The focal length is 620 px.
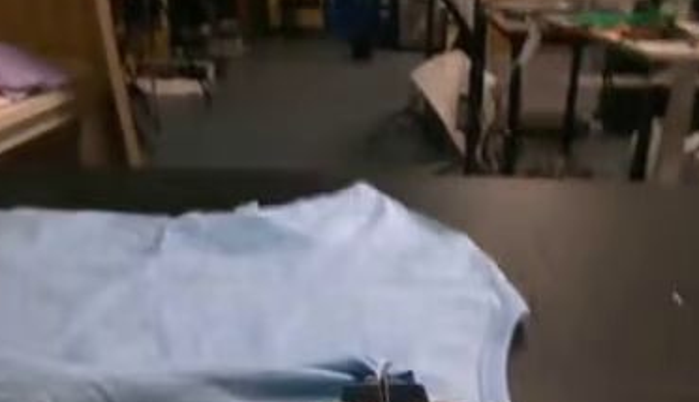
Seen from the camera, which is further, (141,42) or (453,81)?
(141,42)

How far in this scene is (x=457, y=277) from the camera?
0.479 meters

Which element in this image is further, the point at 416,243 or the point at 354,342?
the point at 416,243

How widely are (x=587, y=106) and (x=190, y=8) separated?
3.635m

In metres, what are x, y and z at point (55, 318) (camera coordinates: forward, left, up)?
(0.431, 0.208, -0.083)

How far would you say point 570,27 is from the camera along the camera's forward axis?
1898 millimetres

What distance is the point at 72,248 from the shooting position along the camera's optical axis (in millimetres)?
531

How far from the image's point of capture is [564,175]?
9.585 ft

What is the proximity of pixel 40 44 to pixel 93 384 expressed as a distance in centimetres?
144.4

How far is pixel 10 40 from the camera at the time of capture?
1.526 m

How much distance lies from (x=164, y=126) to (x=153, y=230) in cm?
342.9

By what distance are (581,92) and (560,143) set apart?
809 mm

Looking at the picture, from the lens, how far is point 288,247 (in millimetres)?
535

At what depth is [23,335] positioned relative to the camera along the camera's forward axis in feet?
1.355

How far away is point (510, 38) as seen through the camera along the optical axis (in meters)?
2.219

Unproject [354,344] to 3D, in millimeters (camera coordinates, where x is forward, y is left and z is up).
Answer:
(397, -3, -93)

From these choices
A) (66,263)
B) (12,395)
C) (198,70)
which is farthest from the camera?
(198,70)

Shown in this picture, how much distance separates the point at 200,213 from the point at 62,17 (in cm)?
115.5

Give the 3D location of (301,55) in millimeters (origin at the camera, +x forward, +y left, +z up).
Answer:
(5956, 453, 1364)

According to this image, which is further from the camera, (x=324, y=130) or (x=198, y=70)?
(x=198, y=70)

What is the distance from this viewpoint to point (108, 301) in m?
0.451

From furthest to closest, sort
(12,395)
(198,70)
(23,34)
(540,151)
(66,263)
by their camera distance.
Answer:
(198,70)
(540,151)
(23,34)
(66,263)
(12,395)

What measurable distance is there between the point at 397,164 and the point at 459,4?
113.1 centimetres
